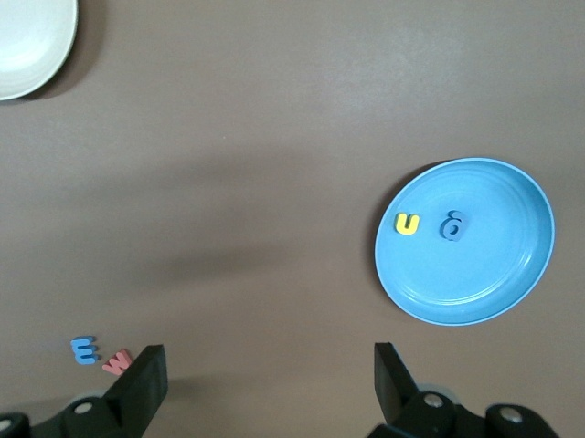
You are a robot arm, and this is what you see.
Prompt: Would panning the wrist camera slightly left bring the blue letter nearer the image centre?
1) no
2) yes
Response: 1

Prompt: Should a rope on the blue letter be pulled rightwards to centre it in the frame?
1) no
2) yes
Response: 1

